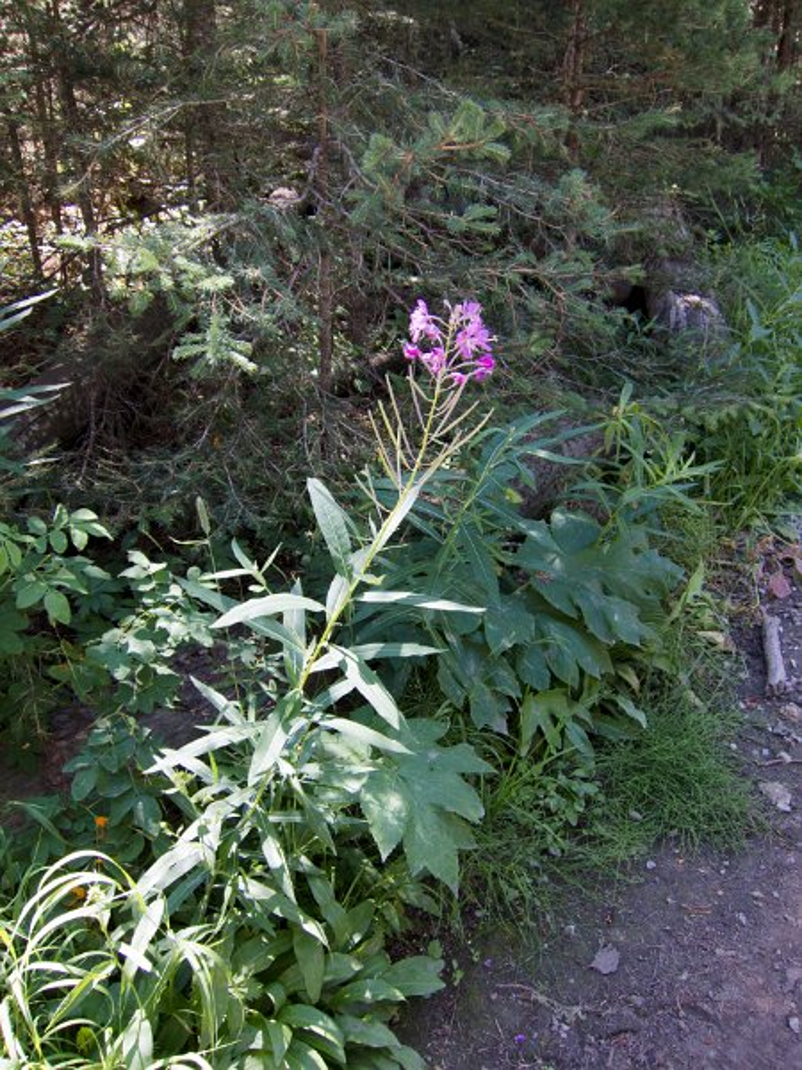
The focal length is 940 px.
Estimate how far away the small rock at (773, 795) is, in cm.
300.2
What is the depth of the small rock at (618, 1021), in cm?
238.9
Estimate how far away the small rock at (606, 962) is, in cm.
251.3
